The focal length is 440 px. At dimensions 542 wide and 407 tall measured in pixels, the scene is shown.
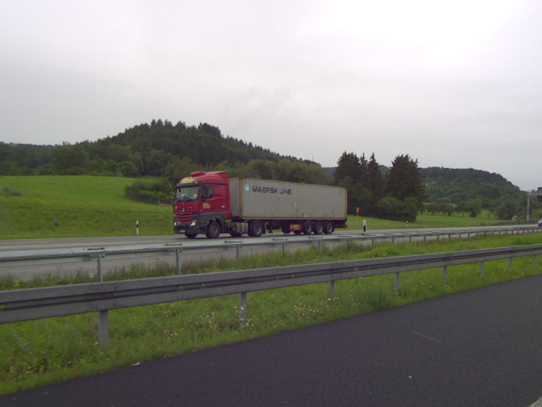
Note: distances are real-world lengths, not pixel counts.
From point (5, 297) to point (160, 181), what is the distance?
5301cm

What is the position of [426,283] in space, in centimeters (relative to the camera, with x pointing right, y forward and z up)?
(325, 913, -162)

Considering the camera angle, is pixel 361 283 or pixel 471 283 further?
pixel 471 283

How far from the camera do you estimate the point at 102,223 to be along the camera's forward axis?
104ft

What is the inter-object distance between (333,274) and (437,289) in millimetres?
3010

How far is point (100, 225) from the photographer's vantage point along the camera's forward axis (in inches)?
1217

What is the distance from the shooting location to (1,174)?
66.6m

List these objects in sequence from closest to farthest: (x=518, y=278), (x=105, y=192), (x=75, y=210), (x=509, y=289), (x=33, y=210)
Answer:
(x=509, y=289), (x=518, y=278), (x=33, y=210), (x=75, y=210), (x=105, y=192)

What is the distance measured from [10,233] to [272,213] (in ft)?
53.1

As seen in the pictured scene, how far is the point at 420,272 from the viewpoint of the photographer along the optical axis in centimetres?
1107

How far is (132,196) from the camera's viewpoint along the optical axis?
5322cm

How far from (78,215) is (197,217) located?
455 inches

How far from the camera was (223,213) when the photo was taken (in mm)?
26167

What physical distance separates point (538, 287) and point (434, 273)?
219 centimetres

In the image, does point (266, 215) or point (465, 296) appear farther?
point (266, 215)

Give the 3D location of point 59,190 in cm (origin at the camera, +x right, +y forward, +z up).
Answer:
(-2433, 4963, 140)

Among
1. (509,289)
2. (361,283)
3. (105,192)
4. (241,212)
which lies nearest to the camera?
(361,283)

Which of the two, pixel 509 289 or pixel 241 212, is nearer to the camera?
pixel 509 289

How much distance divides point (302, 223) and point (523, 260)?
1755cm

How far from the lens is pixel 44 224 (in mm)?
28467

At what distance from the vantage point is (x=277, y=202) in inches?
1172

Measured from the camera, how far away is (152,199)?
51.9 metres

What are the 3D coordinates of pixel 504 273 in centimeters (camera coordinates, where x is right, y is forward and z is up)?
(618, 1157, -179)
